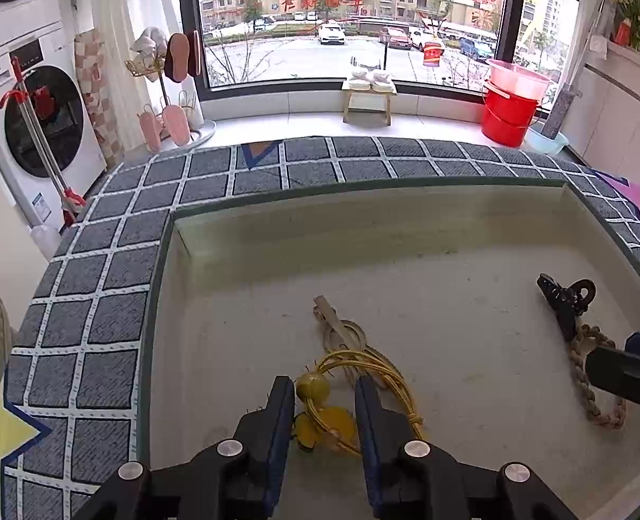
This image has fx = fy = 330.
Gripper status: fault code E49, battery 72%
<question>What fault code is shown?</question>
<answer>E49</answer>
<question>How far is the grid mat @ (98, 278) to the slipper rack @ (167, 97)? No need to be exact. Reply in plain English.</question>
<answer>About 1611 millimeters apart.</answer>
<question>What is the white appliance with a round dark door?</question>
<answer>A washing machine</answer>
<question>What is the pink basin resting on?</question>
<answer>The pink basin is on top of a red bucket.</answer>
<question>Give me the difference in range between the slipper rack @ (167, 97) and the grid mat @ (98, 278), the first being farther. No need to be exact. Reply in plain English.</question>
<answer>1219 millimeters more distance.</answer>
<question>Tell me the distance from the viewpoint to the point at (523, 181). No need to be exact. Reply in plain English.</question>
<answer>About 198 millimeters from the camera.</answer>
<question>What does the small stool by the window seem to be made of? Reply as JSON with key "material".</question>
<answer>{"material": "wood"}</answer>
